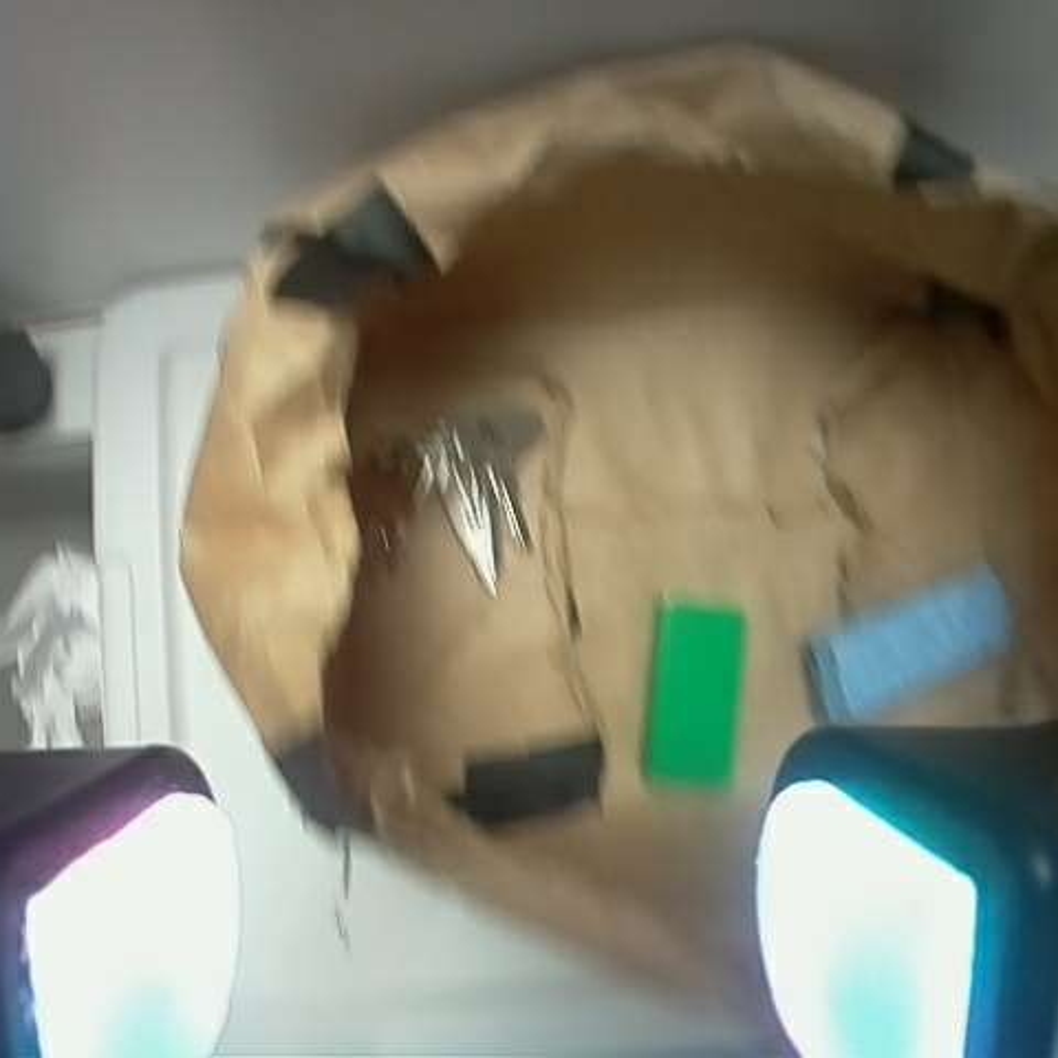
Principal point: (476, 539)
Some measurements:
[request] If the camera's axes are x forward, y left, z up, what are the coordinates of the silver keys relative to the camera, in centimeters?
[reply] [26.2, 0.2, 1.9]
